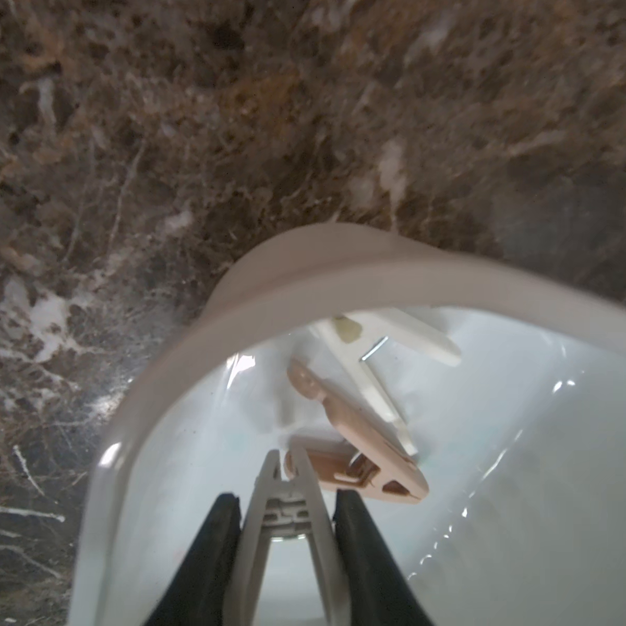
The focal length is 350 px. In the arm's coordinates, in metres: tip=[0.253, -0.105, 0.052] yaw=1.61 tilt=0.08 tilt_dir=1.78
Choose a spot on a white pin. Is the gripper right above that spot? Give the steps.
White pin: pixel (412, 337)
Spot straight below the gripper: (282, 406)
Gap right in the image ≈ 0.039 m
Gap up in the image ≈ 0.034 m
Image right, in the arm's axes = (cos(yaw), sin(yaw)) = (cos(1.61), sin(1.61)) = (-0.039, 0.999)
Image up, in the arm's axes = (-sin(yaw), cos(yaw)) = (-0.999, -0.039)
Move = gap right · image right + gap up · image up = 0.039 · (-0.039, 0.999) + 0.034 · (-0.999, -0.039) = (-0.035, 0.038) m
Goal = tip + move = (0.253, -0.105) + (-0.035, 0.038) = (0.218, -0.067) m
Distance to move = √((-0.035)² + 0.038²) = 0.052 m
Lined up (within 0.02 m)? 0.052 ≥ 0.02, so no
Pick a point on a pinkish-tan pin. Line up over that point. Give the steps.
Pinkish-tan pin: pixel (357, 434)
Spot straight below the gripper: (282, 406)
Gap right in the image ≈ 0.026 m
Gap up in the image ≈ -0.004 m
Image right, in the arm's axes = (cos(yaw), sin(yaw)) = (cos(1.61), sin(1.61)) = (-0.039, 0.999)
Image up, in the arm's axes = (-sin(yaw), cos(yaw)) = (-0.999, -0.039)
Move = gap right · image right + gap up · image up = 0.026 · (-0.039, 0.999) + (-0.004) · (-0.999, -0.039) = (0.003, 0.026) m
Goal = tip + move = (0.253, -0.105) + (0.003, 0.026) = (0.256, -0.079) m
Distance to move = √(0.003² + 0.026²) = 0.026 m
Lined up to begin with (within 0.02 m)? 0.026 ≥ 0.02, so no
